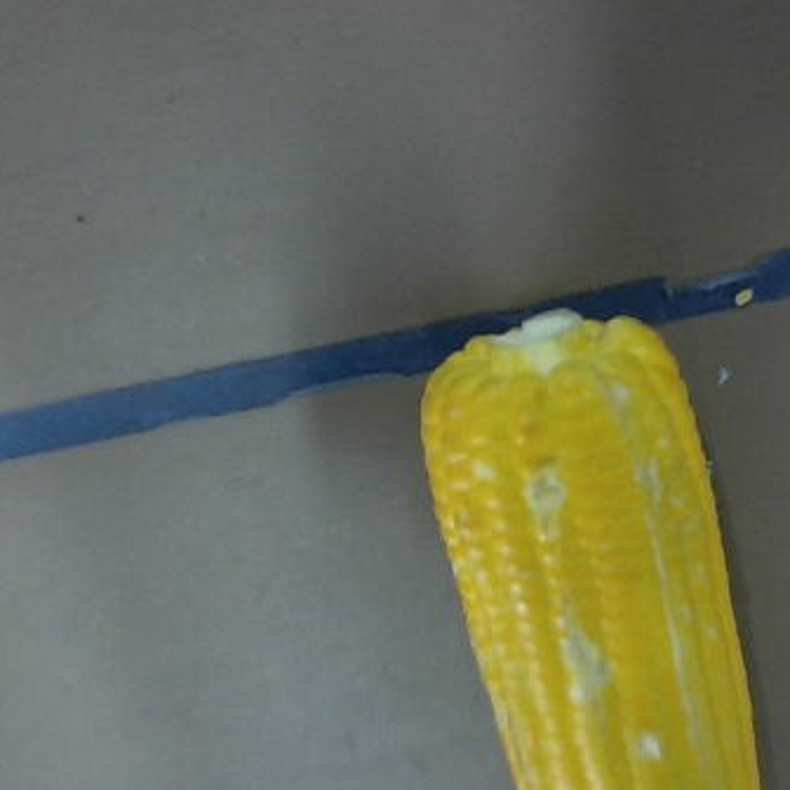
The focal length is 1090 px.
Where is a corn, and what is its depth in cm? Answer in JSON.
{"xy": [560, 433], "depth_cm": 18.5}
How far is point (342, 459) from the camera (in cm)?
23.0
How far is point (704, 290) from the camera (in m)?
0.223
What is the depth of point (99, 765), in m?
0.248
